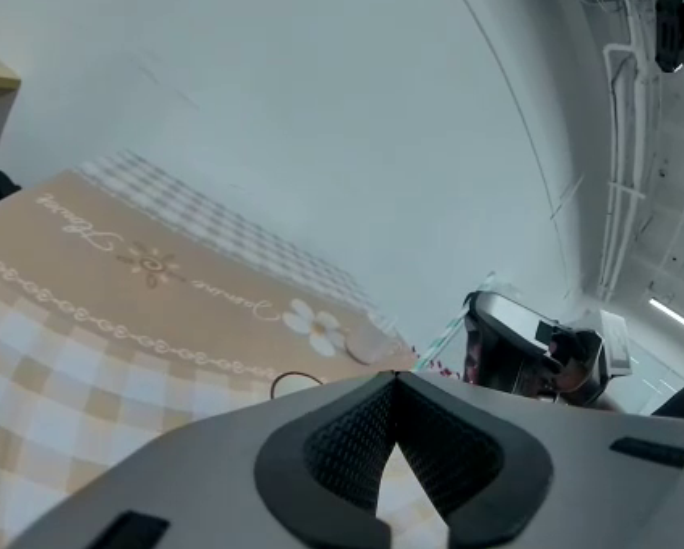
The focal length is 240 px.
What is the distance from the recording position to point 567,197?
4.968 feet

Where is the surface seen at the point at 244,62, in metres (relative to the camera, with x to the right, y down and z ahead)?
(-0.346, -0.657, 0.611)

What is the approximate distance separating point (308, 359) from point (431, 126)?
103.5cm

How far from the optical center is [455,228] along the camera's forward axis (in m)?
1.270

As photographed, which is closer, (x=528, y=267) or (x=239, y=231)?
(x=239, y=231)

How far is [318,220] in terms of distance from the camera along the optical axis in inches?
39.23

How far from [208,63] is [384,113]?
2.138ft

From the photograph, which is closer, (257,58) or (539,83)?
(257,58)

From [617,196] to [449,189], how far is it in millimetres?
2369

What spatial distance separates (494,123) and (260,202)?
1226 millimetres

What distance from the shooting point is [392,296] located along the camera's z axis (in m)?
1.362

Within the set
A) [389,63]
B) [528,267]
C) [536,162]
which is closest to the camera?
[389,63]

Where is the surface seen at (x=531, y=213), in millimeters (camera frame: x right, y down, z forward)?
(1426, -447, 1458)

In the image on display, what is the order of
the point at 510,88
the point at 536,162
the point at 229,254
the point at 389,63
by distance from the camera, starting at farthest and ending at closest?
the point at 536,162 > the point at 510,88 > the point at 389,63 > the point at 229,254

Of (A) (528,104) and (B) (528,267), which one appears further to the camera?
(B) (528,267)

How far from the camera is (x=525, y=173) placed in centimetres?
123.4

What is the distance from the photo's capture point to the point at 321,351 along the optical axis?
0.507m

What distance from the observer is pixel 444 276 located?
143.8 centimetres

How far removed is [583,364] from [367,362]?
0.450 metres

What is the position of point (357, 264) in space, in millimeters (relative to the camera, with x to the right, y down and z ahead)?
(72, -50, 1168)

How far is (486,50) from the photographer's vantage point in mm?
745

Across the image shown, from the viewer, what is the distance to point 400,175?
1.001 meters

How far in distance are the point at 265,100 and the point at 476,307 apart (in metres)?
0.882
